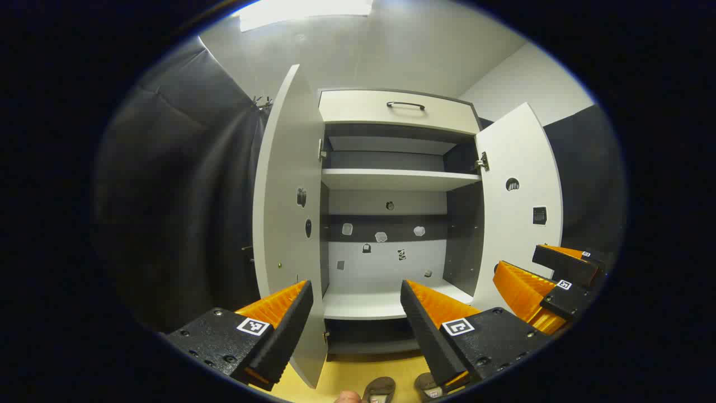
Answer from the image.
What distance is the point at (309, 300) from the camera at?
Close to 5.0 inches.
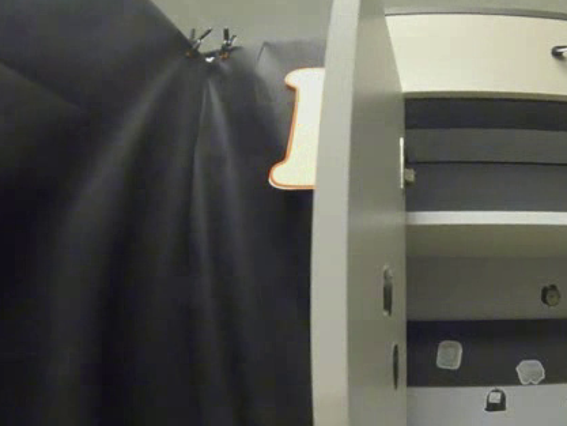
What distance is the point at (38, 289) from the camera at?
Close to 18.9 inches.
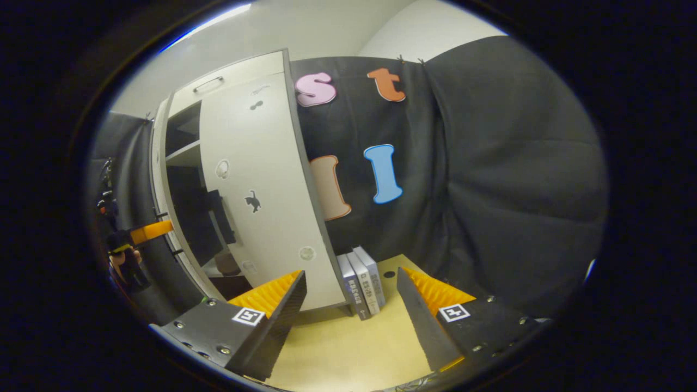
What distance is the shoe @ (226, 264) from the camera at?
Close to 15.5 inches.
